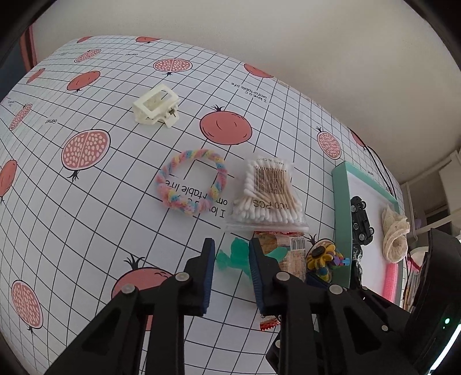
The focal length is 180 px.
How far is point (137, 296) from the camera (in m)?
0.064
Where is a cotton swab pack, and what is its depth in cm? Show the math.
Location: (269, 204)
Edges: (267, 230), (270, 157)
Apparent size = sqrt((270 - 267)^2 + (230 - 157)^2) = 73 px
True size: about 7.3 cm
Depth = focal length * true size / apparent size = 180 * 7.3 / 73 = 18.0 cm
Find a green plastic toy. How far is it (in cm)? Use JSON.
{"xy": [237, 261], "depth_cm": 13.8}
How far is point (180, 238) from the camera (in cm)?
15.5
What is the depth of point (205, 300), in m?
0.068
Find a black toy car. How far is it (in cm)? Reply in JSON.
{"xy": [362, 232], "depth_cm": 19.5}
